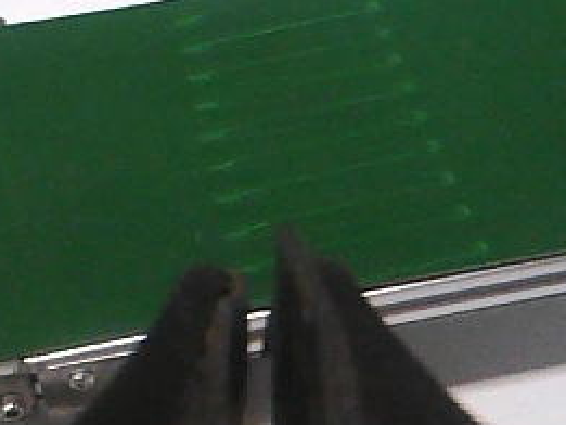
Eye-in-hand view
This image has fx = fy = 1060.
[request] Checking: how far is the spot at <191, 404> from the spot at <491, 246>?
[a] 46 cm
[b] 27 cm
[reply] b
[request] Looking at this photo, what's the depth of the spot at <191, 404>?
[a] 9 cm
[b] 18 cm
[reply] a
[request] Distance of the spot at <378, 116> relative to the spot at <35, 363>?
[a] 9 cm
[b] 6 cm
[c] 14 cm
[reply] c
